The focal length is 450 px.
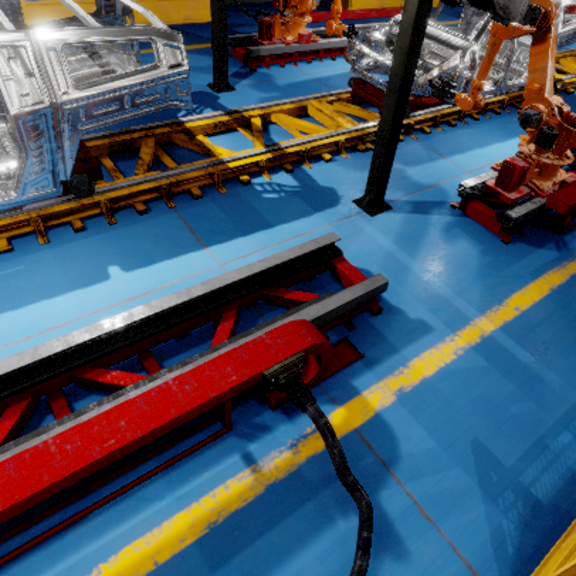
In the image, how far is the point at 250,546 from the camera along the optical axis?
2.87m

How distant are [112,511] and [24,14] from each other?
9291 millimetres

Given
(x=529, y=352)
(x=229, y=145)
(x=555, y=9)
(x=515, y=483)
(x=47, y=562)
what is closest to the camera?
(x=47, y=562)

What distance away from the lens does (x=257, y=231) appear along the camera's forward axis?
16.5 ft

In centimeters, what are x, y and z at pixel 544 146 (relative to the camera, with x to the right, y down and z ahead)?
(307, -170, 510)

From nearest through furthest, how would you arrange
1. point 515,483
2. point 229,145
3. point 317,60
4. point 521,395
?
point 515,483 < point 521,395 < point 229,145 < point 317,60

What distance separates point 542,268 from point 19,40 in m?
5.39

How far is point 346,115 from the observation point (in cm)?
737

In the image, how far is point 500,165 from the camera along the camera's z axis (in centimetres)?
556

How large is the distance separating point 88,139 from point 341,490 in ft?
16.2

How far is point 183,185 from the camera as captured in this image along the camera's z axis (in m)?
5.43

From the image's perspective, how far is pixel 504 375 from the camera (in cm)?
385

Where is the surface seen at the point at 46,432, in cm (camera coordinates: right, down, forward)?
(-148, 88, 301)

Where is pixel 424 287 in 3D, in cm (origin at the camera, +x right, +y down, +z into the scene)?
(142, -2, 457)

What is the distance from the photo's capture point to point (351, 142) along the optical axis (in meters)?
6.53

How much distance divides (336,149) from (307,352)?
13.6 feet

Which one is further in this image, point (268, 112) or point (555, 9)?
point (268, 112)

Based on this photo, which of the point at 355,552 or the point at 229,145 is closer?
the point at 355,552

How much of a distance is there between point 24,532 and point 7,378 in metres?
0.99

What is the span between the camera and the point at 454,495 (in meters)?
3.12

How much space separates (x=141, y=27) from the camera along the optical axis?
401 cm

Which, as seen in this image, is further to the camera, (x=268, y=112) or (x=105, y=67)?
(x=268, y=112)

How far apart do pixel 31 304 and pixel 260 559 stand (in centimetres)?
283
